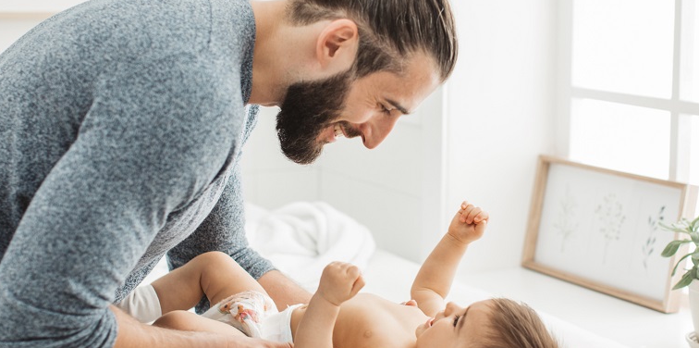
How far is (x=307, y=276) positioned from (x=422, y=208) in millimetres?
500

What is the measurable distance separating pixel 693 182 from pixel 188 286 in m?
1.27

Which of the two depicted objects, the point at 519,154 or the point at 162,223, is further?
the point at 519,154

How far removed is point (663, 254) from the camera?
6.34 feet

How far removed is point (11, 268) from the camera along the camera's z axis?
1091mm

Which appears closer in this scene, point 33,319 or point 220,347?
point 33,319

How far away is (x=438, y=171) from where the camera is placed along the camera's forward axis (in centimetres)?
255

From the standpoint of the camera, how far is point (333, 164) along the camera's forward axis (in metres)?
3.24

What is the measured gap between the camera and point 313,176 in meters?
3.37

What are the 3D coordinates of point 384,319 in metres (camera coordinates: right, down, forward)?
(0.06, 0.25, 1.57)

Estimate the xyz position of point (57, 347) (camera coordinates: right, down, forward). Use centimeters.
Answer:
(-36, 21, 114)

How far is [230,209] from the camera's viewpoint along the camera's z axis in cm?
180

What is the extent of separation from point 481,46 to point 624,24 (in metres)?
0.39

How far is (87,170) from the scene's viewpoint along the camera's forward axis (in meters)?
1.09

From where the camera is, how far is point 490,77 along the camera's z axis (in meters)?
2.54

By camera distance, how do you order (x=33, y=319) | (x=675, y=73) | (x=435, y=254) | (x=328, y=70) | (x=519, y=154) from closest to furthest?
(x=33, y=319), (x=328, y=70), (x=435, y=254), (x=675, y=73), (x=519, y=154)

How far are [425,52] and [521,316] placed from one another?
434 millimetres

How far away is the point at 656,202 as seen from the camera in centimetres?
225

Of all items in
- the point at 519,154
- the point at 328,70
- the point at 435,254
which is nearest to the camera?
the point at 328,70

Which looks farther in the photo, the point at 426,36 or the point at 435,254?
the point at 435,254

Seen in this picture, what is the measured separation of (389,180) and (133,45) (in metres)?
1.72

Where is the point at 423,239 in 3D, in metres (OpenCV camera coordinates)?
(0.22, 0.19, 2.64)

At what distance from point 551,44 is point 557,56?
0.04m
